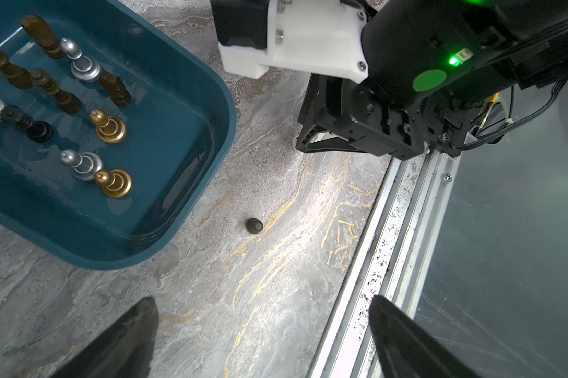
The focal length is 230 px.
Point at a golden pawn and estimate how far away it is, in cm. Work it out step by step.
Pixel: (111, 129)
Edges: (100, 139), (111, 116)
Span in pixels = √((111 - 100)² + (139 - 116)²) = 25 px
Actual span ≈ 2.3 cm
Depth = focal length × actual span / span in pixels = 230 × 2.3 / 25 = 21.2 cm
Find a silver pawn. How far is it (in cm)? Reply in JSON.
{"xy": [86, 67], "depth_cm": 21.7}
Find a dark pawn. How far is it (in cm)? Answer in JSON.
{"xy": [38, 129], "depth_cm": 19.9}
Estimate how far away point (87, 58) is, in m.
0.217
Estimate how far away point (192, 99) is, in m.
0.233
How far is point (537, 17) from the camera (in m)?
0.090
